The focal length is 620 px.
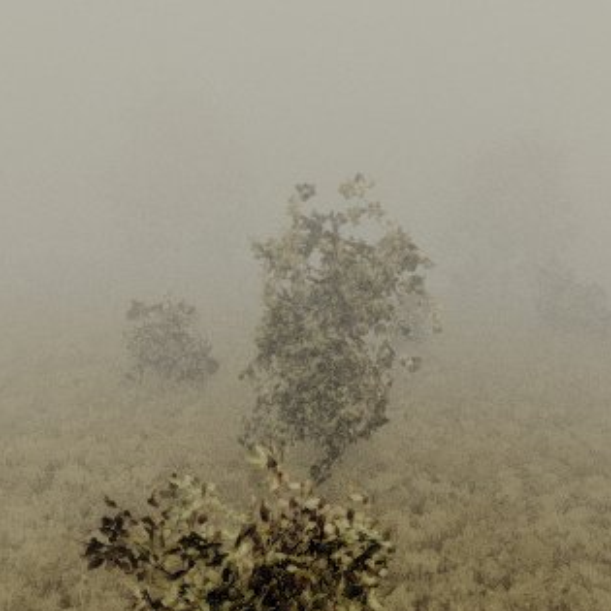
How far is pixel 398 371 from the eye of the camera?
25134mm

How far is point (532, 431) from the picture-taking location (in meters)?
19.5

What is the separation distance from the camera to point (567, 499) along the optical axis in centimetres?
1438

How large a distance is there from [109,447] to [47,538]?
12.3ft

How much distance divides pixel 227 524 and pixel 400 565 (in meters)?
3.22

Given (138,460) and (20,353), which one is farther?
(20,353)

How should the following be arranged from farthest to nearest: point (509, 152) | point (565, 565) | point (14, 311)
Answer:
point (509, 152) > point (14, 311) > point (565, 565)

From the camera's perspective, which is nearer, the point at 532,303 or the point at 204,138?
the point at 532,303

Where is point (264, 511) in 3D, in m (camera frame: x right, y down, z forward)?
(-0.31, 1.74, 5.90)

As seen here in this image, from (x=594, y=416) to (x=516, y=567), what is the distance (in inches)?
438

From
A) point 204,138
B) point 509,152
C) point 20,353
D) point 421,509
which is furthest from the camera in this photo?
point 204,138

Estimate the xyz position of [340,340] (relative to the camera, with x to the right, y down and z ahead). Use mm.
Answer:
(857, 698, 14301)

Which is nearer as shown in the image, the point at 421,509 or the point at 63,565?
the point at 63,565

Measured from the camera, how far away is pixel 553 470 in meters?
16.1

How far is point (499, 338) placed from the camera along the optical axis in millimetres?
33655

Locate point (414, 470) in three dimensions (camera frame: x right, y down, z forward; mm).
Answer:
(2774, 3938, 16005)

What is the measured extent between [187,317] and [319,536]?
17687 mm
